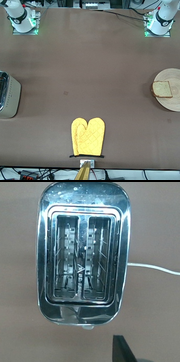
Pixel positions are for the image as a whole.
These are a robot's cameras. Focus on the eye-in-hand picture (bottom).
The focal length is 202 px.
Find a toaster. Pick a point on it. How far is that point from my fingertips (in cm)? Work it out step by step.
Where the fingertips would meet: pixel (56, 339), depth ≈ 16.4 cm
Toaster: pixel (82, 265), depth ≈ 33.9 cm
Ahead = object depth − fingertip depth = 33.9 − 16.4 = 17.5 cm
Right of the fingertips ≈ 3.3 cm
Down from the fingertips ≈ -6.1 cm
Distance = √(ahead² + right² + down²) = √(17.5² + 3.3² + (-6.1)²) = 18.8 cm
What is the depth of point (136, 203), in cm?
48.8
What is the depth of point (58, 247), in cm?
38.2
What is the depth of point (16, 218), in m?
0.502
